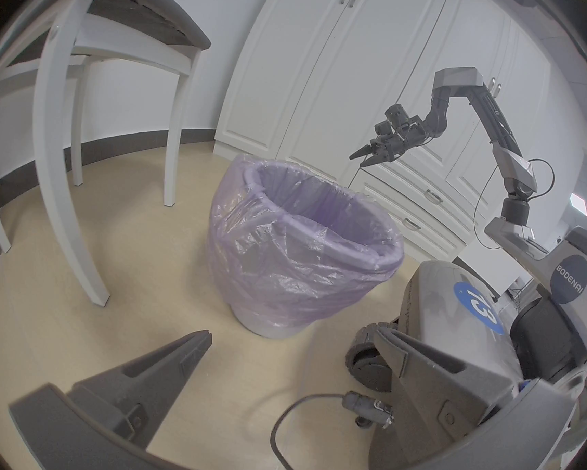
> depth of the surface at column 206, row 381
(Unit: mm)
Roughly 188 mm
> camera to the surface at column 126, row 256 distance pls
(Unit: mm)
Roughly 274 mm
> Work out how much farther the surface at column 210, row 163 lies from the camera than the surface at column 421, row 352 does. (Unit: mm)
Roughly 769 mm
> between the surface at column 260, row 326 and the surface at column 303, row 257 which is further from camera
The surface at column 260, row 326
